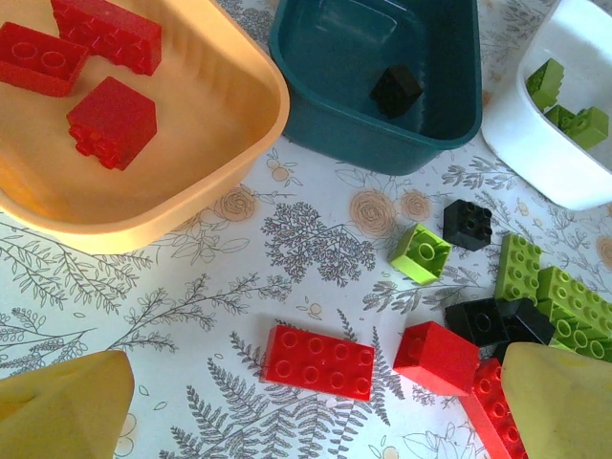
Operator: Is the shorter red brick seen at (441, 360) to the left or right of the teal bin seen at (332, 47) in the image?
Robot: right
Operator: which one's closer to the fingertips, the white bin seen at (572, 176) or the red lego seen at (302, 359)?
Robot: the red lego
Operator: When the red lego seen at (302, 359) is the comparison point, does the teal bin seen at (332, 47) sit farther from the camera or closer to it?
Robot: farther
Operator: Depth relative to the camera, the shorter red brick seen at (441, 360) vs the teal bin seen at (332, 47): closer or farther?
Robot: closer
